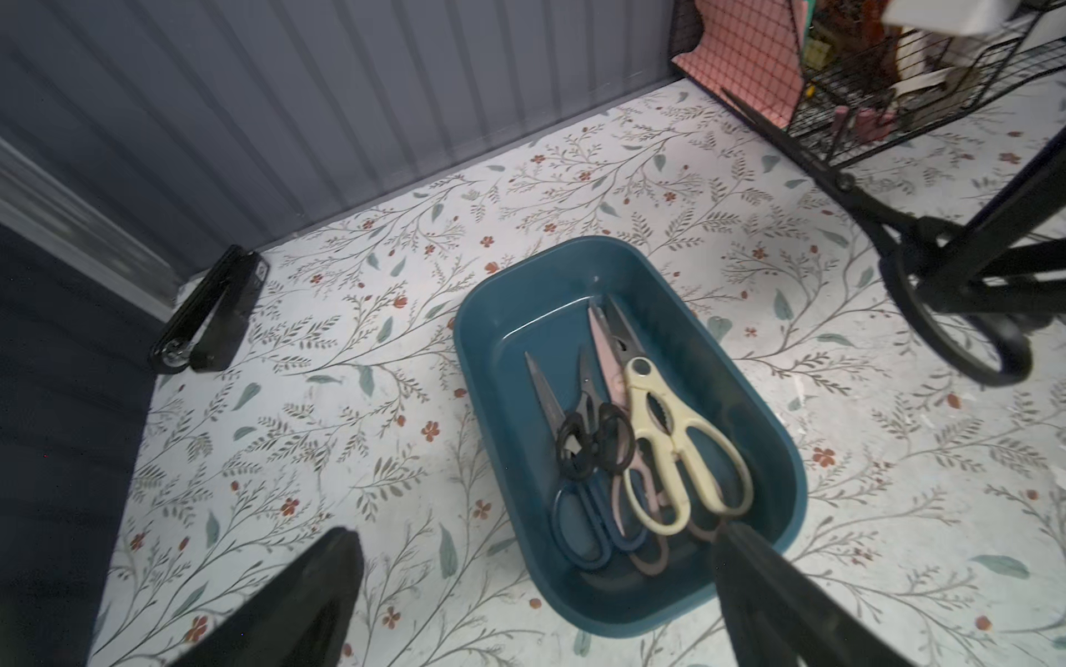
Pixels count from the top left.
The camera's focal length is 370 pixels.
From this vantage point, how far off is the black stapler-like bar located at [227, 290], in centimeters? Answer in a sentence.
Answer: From the viewpoint of this photo, the black stapler-like bar located at [227, 290] is 42.9 cm away.
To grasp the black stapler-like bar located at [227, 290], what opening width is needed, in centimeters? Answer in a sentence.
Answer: To fit around the black stapler-like bar located at [227, 290], the fingers should spread 7.1 cm.
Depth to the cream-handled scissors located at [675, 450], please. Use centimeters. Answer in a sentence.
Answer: From where the picture was taken, the cream-handled scissors located at [675, 450] is about 26.3 cm away.
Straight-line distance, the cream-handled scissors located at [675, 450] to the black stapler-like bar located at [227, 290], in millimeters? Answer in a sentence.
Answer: From the cream-handled scissors located at [675, 450] to the black stapler-like bar located at [227, 290] it is 497 mm.
